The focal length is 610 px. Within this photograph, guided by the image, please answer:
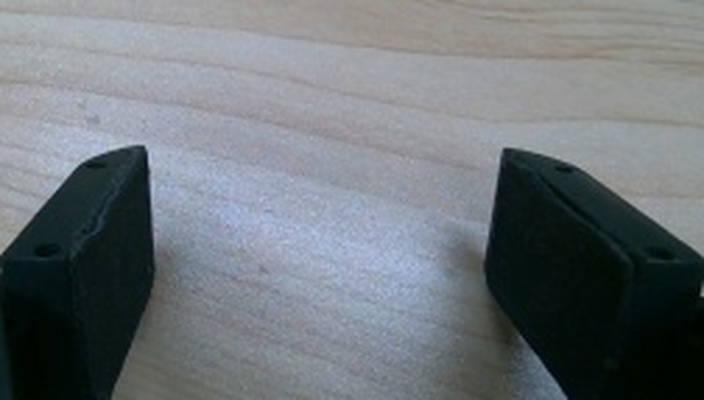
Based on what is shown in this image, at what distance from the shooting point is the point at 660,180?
0.407 ft

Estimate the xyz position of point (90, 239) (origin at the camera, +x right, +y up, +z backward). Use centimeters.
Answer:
(-2.9, -0.4, -6.6)

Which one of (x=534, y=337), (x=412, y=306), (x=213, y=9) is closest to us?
(x=534, y=337)

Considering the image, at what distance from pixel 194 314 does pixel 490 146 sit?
6.5cm

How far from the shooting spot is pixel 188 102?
0.120 m

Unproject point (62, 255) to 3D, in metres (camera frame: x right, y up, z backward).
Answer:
(-0.030, -0.006, -0.061)

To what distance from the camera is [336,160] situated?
0.386 ft

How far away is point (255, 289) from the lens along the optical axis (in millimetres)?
104

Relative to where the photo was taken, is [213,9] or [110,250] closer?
[110,250]

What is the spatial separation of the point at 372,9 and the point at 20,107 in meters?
0.078

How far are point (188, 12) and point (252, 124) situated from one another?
0.033 meters

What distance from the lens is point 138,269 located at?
0.083 metres

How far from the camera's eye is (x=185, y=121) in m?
0.118

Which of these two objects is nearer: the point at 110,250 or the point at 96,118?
the point at 110,250

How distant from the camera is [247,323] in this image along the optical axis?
101 millimetres

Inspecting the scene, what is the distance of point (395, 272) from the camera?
0.109 m

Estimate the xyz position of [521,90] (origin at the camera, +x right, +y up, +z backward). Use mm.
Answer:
(34, 23, -130)

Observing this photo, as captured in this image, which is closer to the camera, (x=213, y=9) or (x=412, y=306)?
(x=412, y=306)

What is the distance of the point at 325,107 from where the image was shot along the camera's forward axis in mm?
123

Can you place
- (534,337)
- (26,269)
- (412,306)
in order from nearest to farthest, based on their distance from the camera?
(26,269)
(534,337)
(412,306)

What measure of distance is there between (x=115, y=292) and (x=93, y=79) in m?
0.063

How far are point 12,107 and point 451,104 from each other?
3.51 inches
